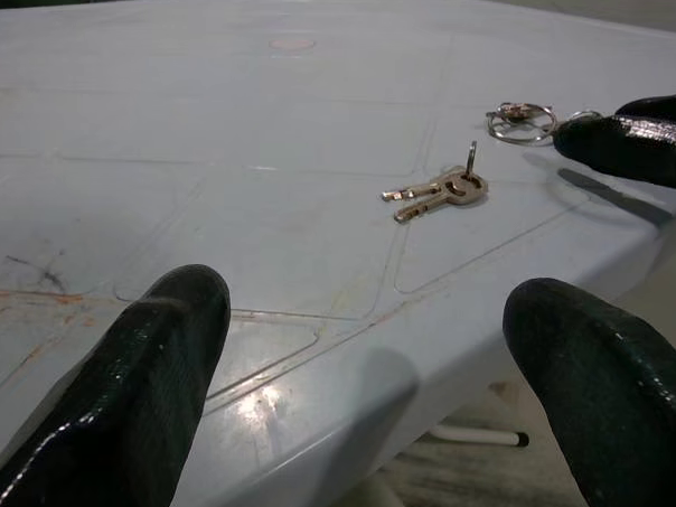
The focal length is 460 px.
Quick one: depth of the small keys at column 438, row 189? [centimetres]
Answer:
23.5 cm
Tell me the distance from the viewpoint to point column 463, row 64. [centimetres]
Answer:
41.4 cm
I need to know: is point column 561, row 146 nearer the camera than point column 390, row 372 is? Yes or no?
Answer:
No
